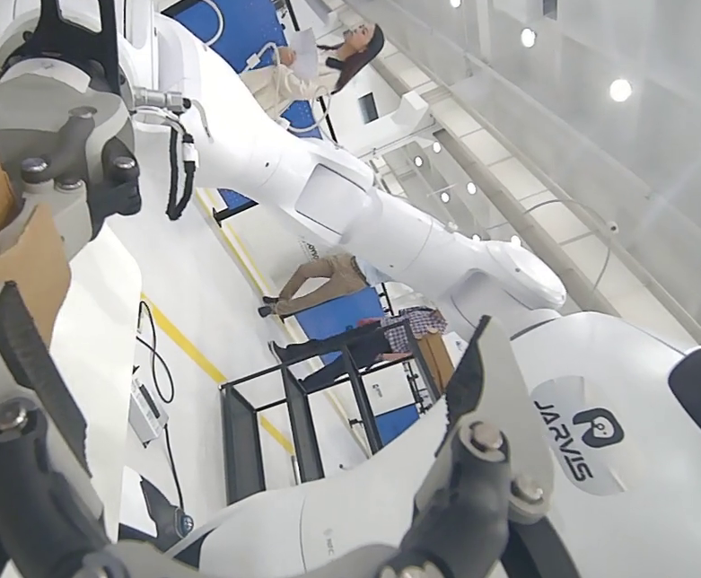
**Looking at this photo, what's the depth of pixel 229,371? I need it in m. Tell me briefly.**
Seen from the camera, pixel 229,371 lies at a depth of 2.489 m.

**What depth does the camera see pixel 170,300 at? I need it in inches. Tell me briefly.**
Pixel 170,300 appears at a camera distance of 83.8 in.

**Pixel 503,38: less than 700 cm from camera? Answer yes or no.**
yes

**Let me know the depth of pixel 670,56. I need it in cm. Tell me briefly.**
Along the camera's viewing axis, pixel 670,56 is 339.3 cm out.

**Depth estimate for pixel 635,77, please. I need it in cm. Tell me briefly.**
Pixel 635,77 sits 373.7 cm from the camera.

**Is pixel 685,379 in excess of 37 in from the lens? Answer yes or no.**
no

